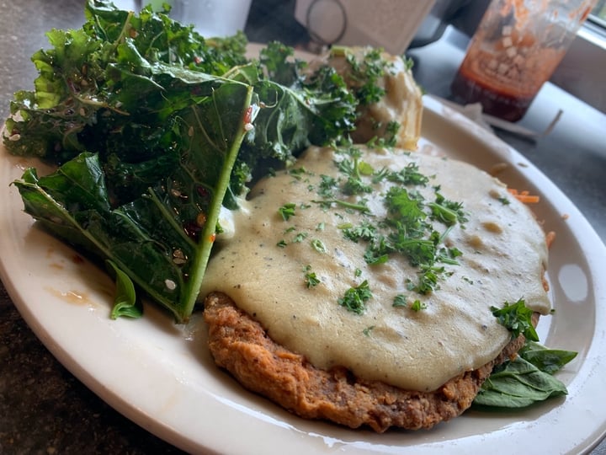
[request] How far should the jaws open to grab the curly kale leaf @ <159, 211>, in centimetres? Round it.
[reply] 8cm
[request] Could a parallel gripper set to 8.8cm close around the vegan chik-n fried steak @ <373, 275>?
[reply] No
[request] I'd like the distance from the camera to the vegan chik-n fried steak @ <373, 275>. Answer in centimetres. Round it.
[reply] 35cm
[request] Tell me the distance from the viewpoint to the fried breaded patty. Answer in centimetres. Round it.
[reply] 31cm
